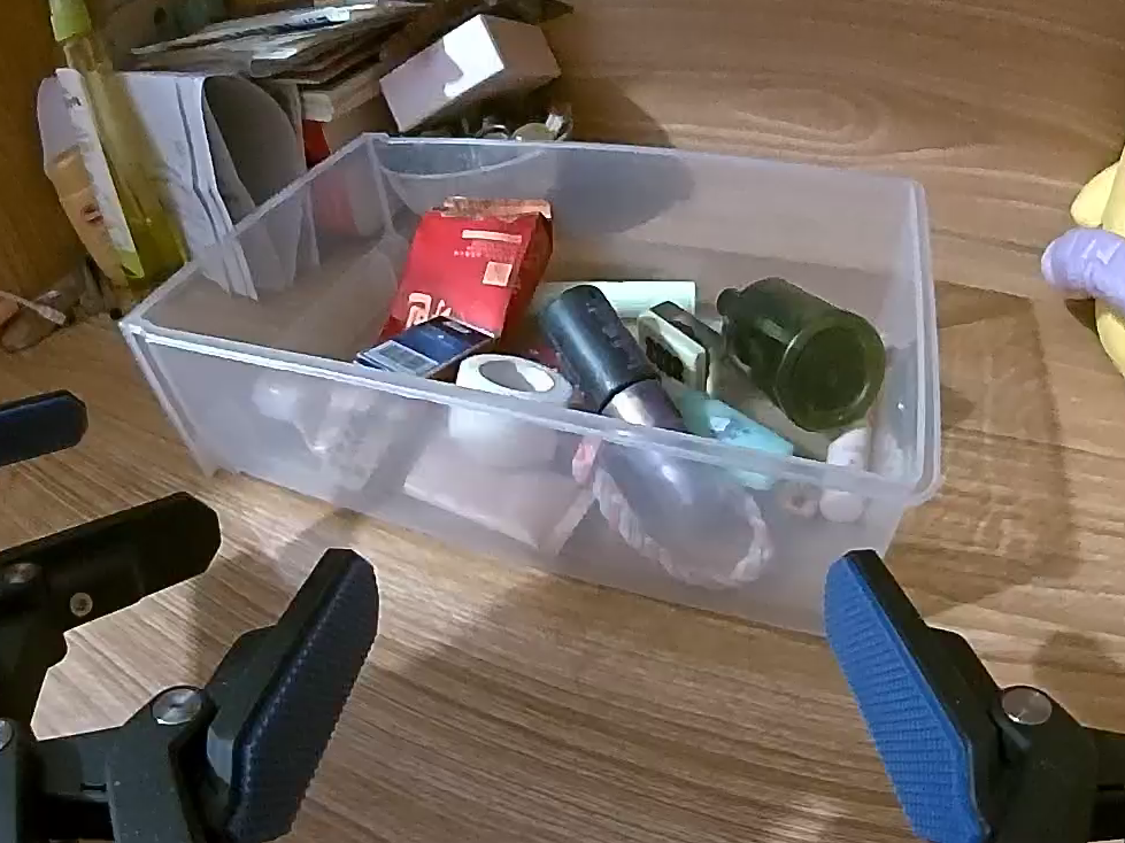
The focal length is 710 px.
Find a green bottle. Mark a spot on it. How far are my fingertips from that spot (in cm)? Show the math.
Where the fingertips would meet: pixel (601, 577), depth ≈ 12.9 cm
Green bottle: pixel (816, 357), depth ≈ 21.7 cm
Forward = object depth - fingertip depth = 21.7 - 12.9 = 8.8 cm
Right of the fingertips ≈ 6.8 cm
Down from the fingertips ≈ -4.4 cm
Distance = sqrt(forward^2 + right^2 + down^2) = sqrt(8.8^2 + 6.8^2 + (-4.4)^2) = 12.0 cm
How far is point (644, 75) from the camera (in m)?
0.374
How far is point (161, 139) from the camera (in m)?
0.325
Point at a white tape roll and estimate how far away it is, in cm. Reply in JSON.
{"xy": [496, 440], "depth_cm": 17.5}
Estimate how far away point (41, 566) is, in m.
0.097
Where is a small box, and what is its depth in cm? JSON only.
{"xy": [484, 56], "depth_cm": 32.4}
